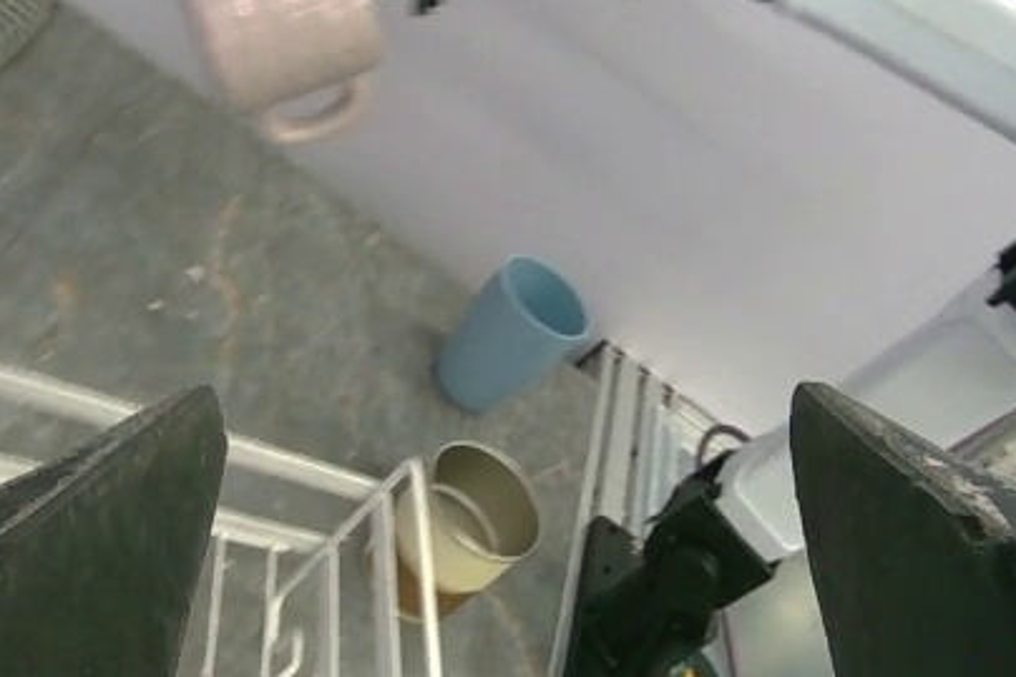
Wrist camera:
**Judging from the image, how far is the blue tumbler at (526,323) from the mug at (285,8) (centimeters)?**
From the blue tumbler at (526,323) to the mug at (285,8) it is 27.8 centimeters.

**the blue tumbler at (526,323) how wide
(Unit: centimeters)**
From the image, the width of the blue tumbler at (526,323) is estimated at 7.1 centimeters.

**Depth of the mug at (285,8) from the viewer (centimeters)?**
The z-distance from the camera to the mug at (285,8) is 47.1 centimeters.

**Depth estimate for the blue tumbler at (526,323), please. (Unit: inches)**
The camera sees the blue tumbler at (526,323) at a depth of 26.2 inches.

